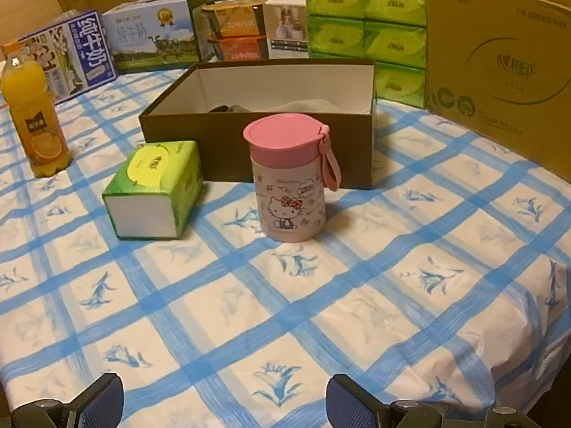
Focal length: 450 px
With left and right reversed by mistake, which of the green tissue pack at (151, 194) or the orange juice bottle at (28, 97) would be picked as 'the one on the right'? The orange juice bottle
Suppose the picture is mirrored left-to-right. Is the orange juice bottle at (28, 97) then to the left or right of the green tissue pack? Right
